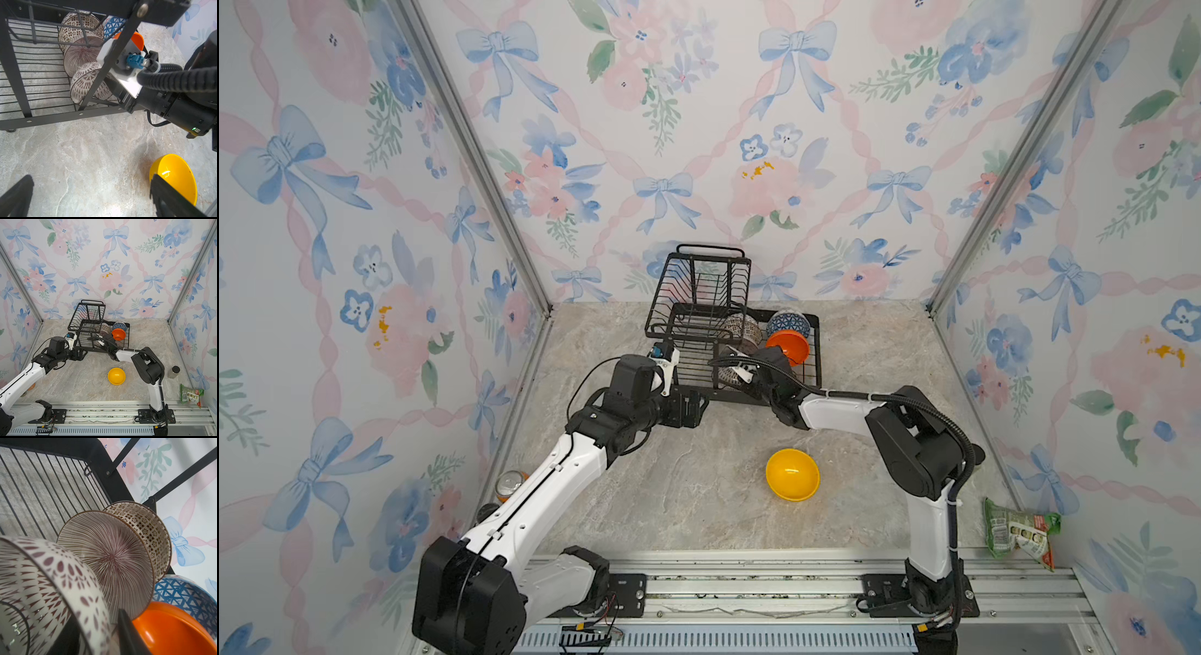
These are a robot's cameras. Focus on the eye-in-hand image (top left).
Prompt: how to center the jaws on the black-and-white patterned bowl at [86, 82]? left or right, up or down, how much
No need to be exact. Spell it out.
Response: left one centimetre, then up three centimetres

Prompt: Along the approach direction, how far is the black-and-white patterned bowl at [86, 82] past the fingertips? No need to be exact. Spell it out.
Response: eighteen centimetres

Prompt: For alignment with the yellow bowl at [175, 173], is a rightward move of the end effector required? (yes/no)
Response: yes

